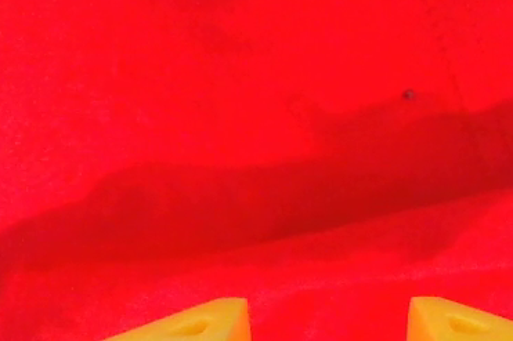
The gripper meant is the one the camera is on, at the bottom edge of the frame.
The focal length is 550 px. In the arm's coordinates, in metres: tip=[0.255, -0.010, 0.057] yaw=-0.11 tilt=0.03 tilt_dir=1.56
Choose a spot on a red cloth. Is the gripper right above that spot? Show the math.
Red cloth: pixel (228, 39)
Where the gripper would land: (326, 183)
Offset right in the image ≈ -0.021 m
Offset up in the image ≈ 0.037 m
Image right, in the arm's axes = (cos(yaw), sin(yaw)) = (cos(-0.11), sin(-0.11)) = (0.994, -0.110)
Image up, in the arm's axes = (-sin(yaw), cos(yaw)) = (0.110, 0.994)
Move = offset right × image right + offset up × image up = -0.021 × (0.994, -0.110) + 0.037 × (0.110, 0.994) = (-0.017, 0.039) m
New position = tip + move = (0.255, -0.010) + (-0.017, 0.039) = (0.238, 0.029) m
Distance to move = √((-0.017)² + 0.039²) = 0.043 m
Lined up (within 0.02 m)? 0.043 ≥ 0.02, so no
